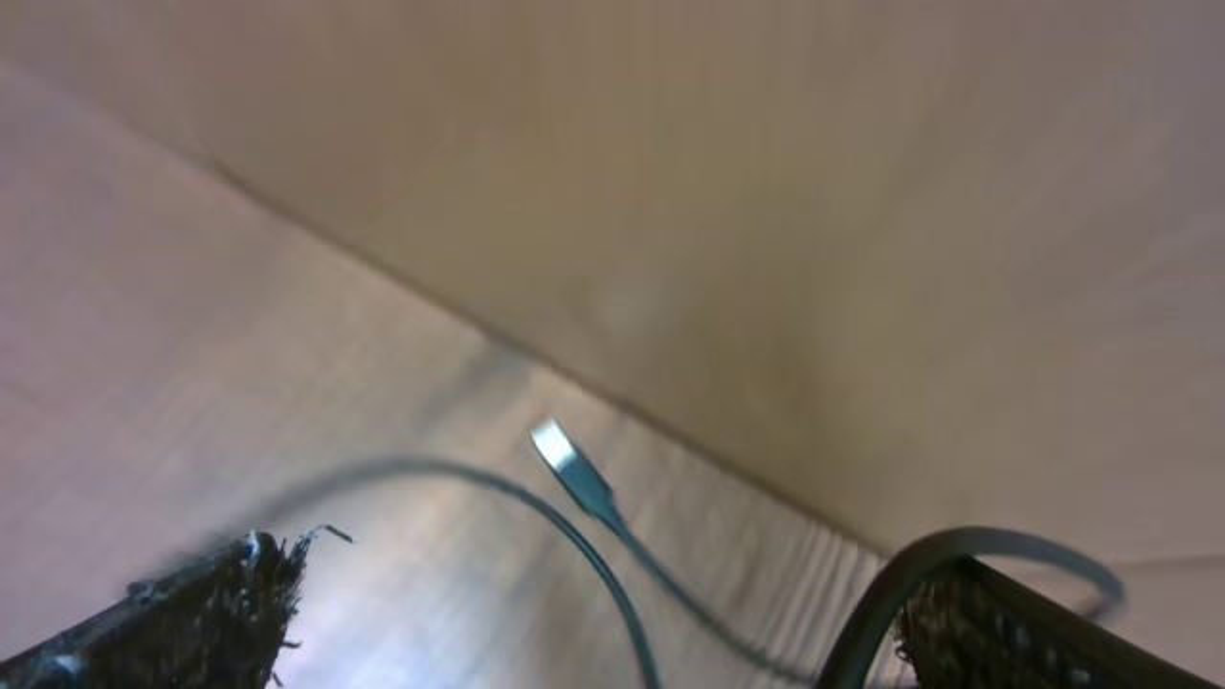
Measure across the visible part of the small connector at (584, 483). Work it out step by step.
True size ≈ 5.0 cm
Endpoints: (540, 427), (617, 525)
Apparent size = √((617 − 540)² + (525 − 427)²) = 125 px
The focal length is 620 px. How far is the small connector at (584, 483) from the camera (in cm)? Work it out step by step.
Distance from the camera = focal length × true size / apparent size = 620 × 5.0 / 125 = 24.8 cm
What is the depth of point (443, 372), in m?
0.264
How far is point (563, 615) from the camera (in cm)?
23.1
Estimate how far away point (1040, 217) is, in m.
0.108
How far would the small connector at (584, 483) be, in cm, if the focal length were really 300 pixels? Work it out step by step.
Distance from the camera = focal length × true size / apparent size = 300 × 5.0 / 125 = 12.0 cm
